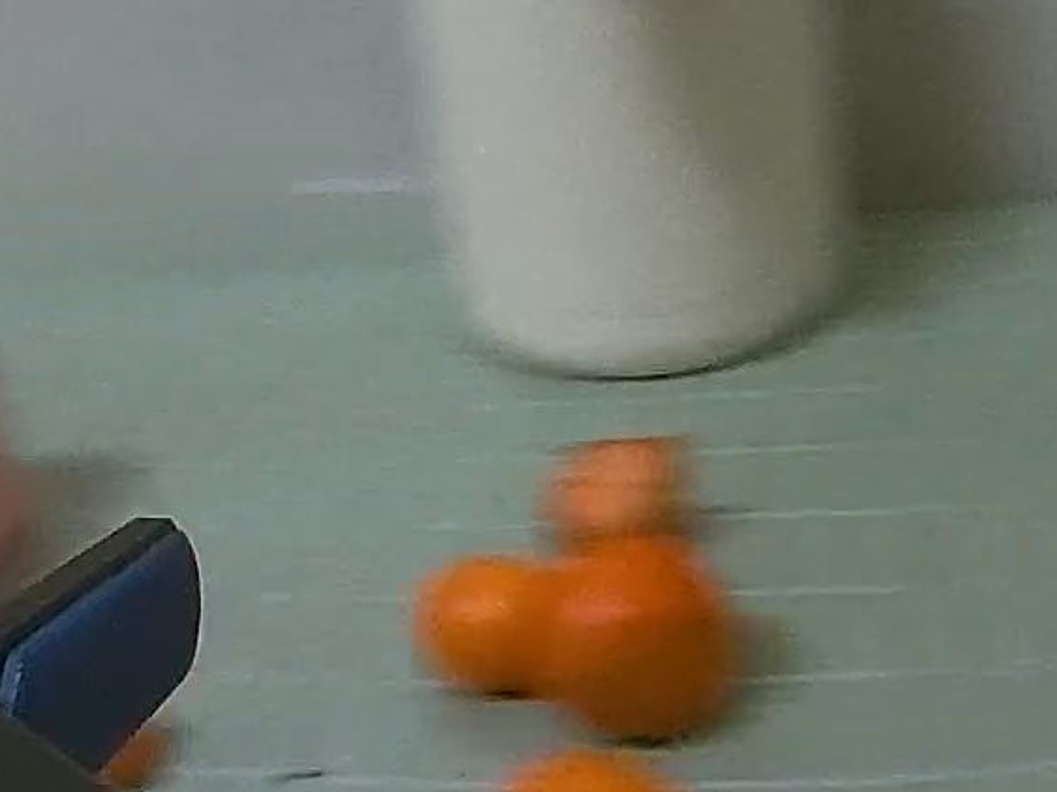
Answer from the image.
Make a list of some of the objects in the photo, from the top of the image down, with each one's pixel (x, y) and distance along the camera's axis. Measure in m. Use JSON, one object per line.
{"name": "orange fruit", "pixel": [597, 490], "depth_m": 0.323}
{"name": "orange fruit", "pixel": [479, 622], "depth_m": 0.288}
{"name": "orange fruit", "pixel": [641, 644], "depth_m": 0.265}

